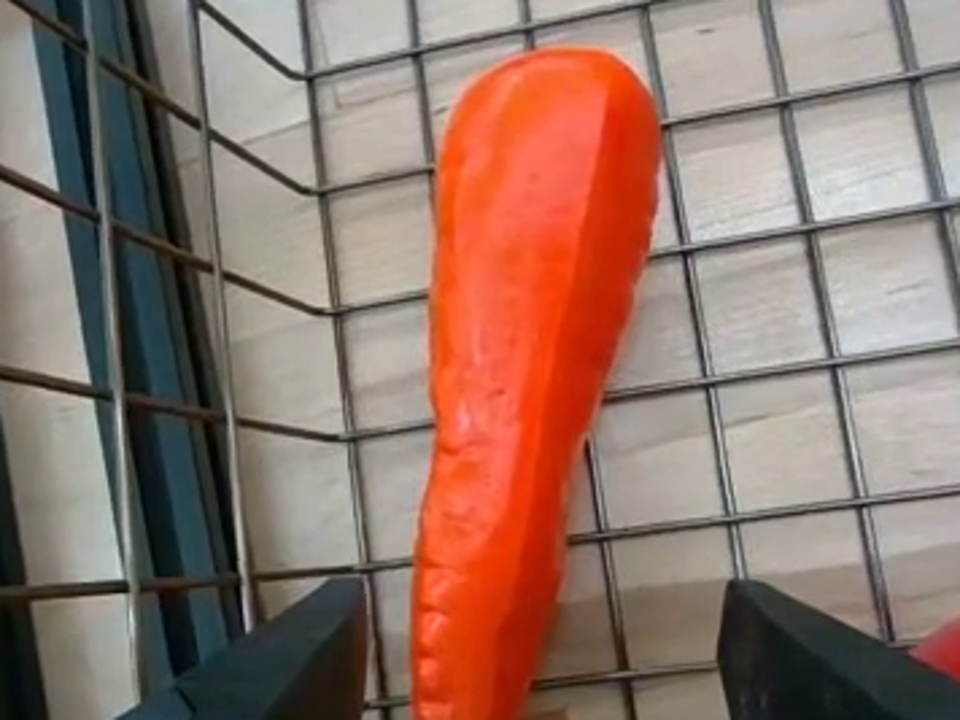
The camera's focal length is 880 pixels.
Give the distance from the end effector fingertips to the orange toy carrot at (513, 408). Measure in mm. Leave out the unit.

42

